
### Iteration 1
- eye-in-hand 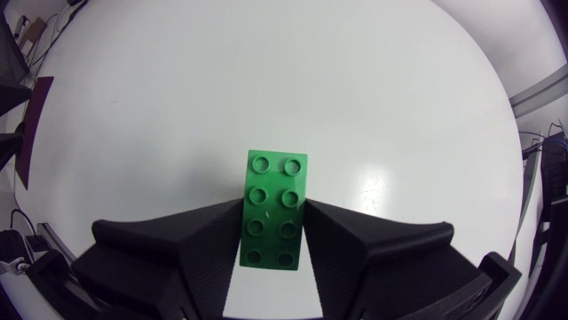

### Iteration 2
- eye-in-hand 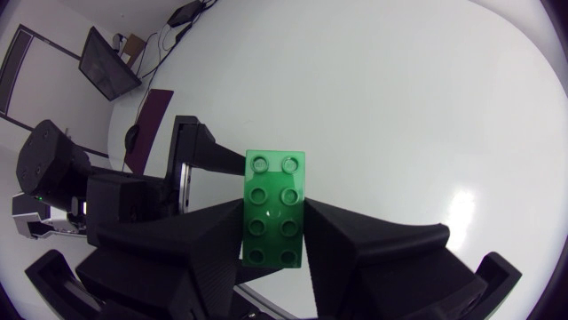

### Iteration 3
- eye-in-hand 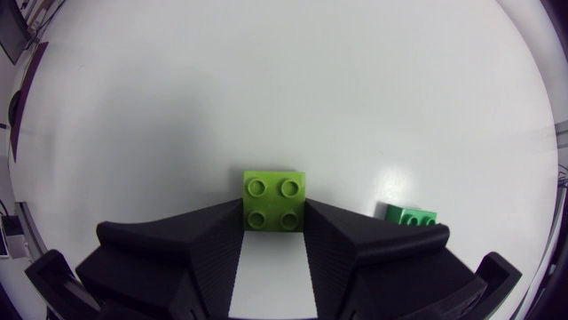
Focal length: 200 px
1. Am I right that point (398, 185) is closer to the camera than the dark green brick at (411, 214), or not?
no
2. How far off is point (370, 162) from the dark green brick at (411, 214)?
Close to 0.042 m.
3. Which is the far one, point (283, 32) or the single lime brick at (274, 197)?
I think point (283, 32).
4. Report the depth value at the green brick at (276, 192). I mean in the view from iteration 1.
I'd say 0.099 m.
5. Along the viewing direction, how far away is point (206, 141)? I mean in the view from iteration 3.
I'd estimate 0.125 m.
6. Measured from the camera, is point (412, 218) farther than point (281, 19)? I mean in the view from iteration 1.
no
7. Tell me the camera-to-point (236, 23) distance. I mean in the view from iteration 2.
0.582 m or so.
